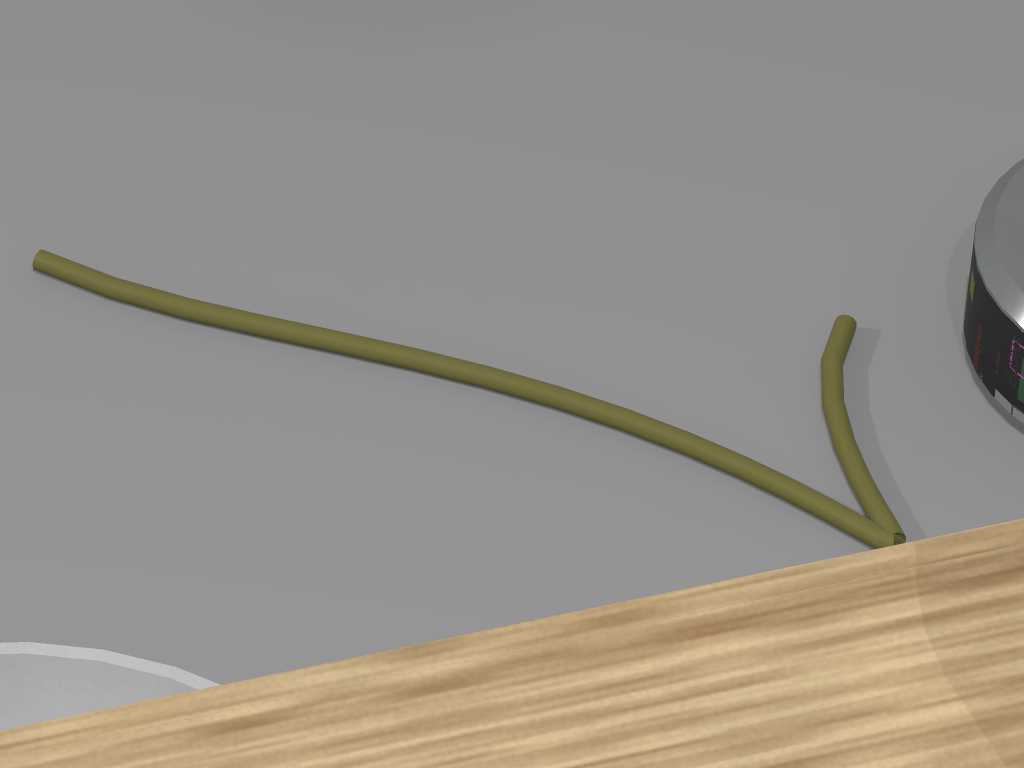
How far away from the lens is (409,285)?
3.154ft

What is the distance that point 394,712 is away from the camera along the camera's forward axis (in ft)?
1.558

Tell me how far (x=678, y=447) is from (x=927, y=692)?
0.442m

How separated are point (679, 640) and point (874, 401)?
1.500ft

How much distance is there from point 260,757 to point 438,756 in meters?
0.020

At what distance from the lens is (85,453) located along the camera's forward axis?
92.0 cm

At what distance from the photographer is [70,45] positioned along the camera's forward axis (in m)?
1.022

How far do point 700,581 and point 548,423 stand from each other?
2.27 inches

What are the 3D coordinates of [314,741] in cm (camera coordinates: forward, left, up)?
(47.2, 2.2, -4.0)

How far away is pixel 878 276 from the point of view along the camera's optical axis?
3.168 ft

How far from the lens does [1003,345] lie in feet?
3.012

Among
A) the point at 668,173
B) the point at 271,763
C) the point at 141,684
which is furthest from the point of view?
the point at 668,173

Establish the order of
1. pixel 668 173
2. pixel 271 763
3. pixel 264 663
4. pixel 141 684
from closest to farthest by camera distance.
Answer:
pixel 271 763
pixel 141 684
pixel 264 663
pixel 668 173

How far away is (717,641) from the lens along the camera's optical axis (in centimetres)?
48.4

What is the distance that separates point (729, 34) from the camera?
1028mm

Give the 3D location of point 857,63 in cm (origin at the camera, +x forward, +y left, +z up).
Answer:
(102.1, -8.4, 7.8)

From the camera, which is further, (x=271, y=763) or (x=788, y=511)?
(x=788, y=511)

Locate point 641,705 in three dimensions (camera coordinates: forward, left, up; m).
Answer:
(0.476, -0.015, -0.036)

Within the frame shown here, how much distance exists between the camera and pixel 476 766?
1.540ft

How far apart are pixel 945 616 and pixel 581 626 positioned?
4.2cm

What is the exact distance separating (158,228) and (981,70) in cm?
20.5

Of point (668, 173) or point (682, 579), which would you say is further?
point (668, 173)

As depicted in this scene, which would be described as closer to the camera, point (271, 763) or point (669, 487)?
point (271, 763)
